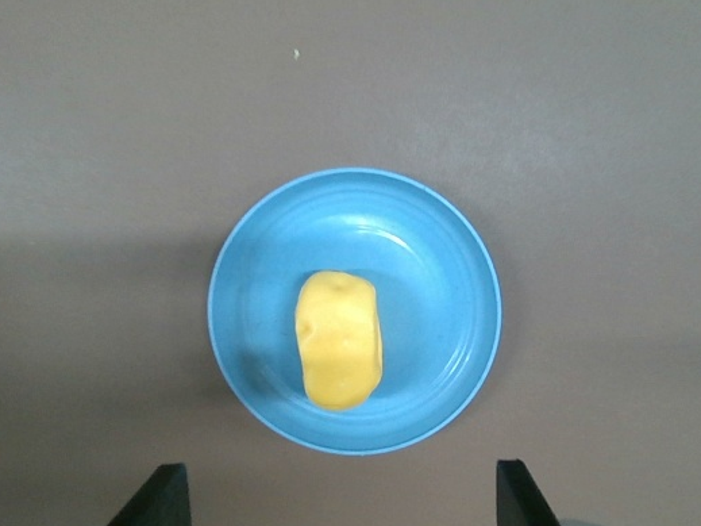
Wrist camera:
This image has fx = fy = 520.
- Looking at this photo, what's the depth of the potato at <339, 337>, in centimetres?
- Looks like 32.5 cm.
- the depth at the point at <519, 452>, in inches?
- I'd say 14.9 in.
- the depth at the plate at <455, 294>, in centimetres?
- The depth is 35.8 cm.
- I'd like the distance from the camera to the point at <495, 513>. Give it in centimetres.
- It's about 38.4 cm away.
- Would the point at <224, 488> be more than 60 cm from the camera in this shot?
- No
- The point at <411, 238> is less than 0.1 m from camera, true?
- No
